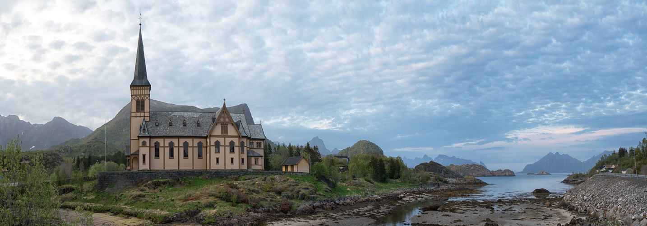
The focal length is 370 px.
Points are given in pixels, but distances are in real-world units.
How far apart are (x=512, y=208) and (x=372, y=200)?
2116 cm

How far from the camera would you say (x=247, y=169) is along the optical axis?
65.6 metres

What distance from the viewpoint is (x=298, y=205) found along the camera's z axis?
47750 mm

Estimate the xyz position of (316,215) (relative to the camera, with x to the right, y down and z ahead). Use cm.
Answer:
(-83, 1211, 4406)

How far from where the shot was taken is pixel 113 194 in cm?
4959

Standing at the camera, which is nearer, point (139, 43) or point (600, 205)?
point (600, 205)

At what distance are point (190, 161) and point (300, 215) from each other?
93.3 feet

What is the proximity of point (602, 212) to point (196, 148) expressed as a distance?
57.0m

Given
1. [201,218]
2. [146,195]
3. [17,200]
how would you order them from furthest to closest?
1. [146,195]
2. [201,218]
3. [17,200]

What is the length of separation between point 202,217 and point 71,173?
185ft

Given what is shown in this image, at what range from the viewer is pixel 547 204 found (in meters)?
52.7

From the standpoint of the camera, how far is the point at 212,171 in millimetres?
57406

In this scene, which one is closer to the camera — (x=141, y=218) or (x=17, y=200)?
(x=17, y=200)

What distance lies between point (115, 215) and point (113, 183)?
37.4 feet

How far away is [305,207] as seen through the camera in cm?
4641

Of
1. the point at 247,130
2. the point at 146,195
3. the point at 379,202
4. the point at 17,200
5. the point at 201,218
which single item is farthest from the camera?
the point at 247,130

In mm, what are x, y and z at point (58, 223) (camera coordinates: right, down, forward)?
(-13380, 5578, 18797)

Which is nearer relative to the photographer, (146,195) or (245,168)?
(146,195)

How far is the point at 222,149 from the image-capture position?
6322 centimetres

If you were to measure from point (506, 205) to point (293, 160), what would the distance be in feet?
126

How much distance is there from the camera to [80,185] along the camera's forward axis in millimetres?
52406

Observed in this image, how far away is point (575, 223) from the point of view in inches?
1324

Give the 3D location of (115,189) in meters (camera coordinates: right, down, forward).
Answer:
(-28.42, 10.40, 50.84)
